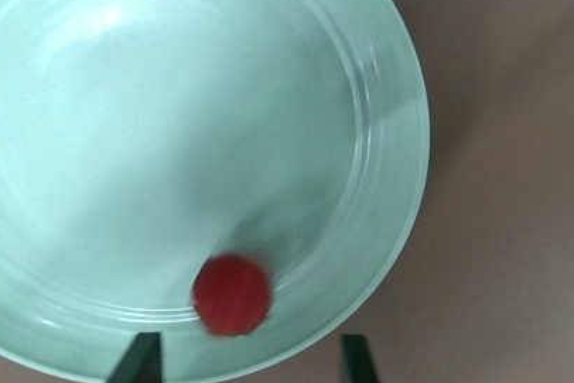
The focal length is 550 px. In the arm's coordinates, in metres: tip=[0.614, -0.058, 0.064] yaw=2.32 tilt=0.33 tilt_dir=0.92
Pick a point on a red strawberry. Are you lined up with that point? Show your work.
Red strawberry: pixel (231, 290)
Going straight down, the gripper lands at: (248, 252)
Offset right in the image ≈ -0.007 m
Offset up in the image ≈ -0.009 m
Image right, in the arm's axes = (cos(yaw), sin(yaw)) = (cos(2.32), sin(2.32)) = (-0.681, 0.732)
Image up, in the arm's axes = (-sin(yaw), cos(yaw)) = (-0.732, -0.681)
Move = offset right * image right + offset up * image up = -0.007 * (-0.681, 0.732) + (-0.009) * (-0.732, -0.681) = (0.011, 0.001) m
Target = tip + move = (0.614, -0.058) + (0.011, 0.001) = (0.625, -0.057) m
Length of the move = sqrt(0.011^2 + 0.001^2) = 0.011 m
Lined up (within 0.02 m)? 0.011 < 0.02, so yes
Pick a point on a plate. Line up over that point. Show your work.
Plate: pixel (118, 69)
Going straight down, the gripper lands at: (248, 252)
Offset right in the image ≈ -0.042 m
Offset up in the image ≈ 0.073 m
Image right, in the arm's axes = (cos(yaw), sin(yaw)) = (cos(2.32), sin(2.32)) = (-0.681, 0.732)
Image up, in the arm's axes = (-sin(yaw), cos(yaw)) = (-0.732, -0.681)
Move = offset right * image right + offset up * image up = -0.042 * (-0.681, 0.732) + 0.073 * (-0.732, -0.681) = (-0.025, -0.080) m
Target = tip + move = (0.614, -0.058) + (-0.025, -0.080) = (0.589, -0.138) m
Length of the move = sqrt((-0.025)^2 + (-0.080)^2) = 0.084 m
Already lined up (within 0.02 m)? 0.084 >= 0.02, so no
